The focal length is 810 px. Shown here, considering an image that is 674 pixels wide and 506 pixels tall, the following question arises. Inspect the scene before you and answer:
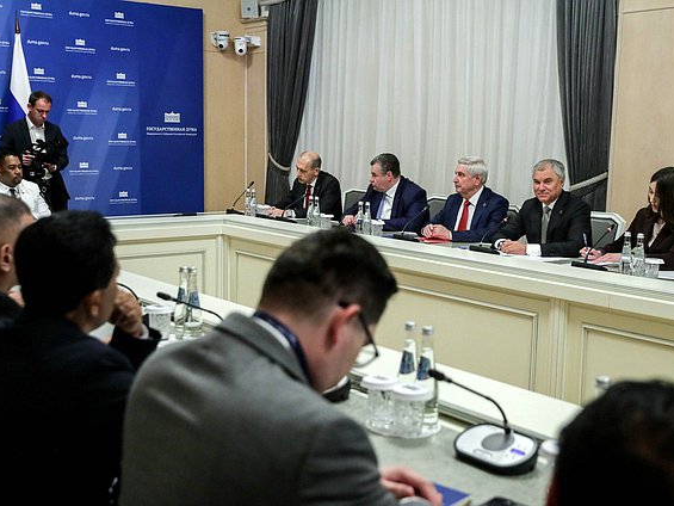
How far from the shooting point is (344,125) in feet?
25.2

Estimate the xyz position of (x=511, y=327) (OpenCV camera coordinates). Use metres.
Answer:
(0.73, 0.31, 3.43)

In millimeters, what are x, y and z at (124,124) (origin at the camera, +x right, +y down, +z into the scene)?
(-2044, -1235, 7827)

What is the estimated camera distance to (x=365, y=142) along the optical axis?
7.47 metres

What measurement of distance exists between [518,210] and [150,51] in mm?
4162

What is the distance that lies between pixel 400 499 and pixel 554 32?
17.5 feet

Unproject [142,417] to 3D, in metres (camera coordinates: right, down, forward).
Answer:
(-0.26, 0.22, 1.10)

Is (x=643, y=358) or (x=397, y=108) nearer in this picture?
(x=643, y=358)

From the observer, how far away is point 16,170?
18.4ft

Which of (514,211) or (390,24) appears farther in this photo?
(390,24)

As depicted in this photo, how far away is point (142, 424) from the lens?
1097 millimetres

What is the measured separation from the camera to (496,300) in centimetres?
350

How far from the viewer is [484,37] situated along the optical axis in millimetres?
6466

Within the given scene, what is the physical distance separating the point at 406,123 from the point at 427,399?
562 cm

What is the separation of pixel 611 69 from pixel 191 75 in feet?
14.2

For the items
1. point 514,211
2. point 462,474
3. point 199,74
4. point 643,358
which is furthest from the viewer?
point 199,74

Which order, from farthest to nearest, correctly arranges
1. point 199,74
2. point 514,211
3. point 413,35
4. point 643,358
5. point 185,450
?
point 199,74 > point 413,35 > point 514,211 > point 643,358 > point 185,450

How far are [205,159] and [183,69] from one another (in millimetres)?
955

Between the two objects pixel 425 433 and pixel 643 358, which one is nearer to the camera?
pixel 425 433

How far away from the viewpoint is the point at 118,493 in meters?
1.41

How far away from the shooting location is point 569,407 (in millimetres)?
1903

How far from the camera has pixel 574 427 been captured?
693mm

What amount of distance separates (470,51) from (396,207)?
61.3 inches
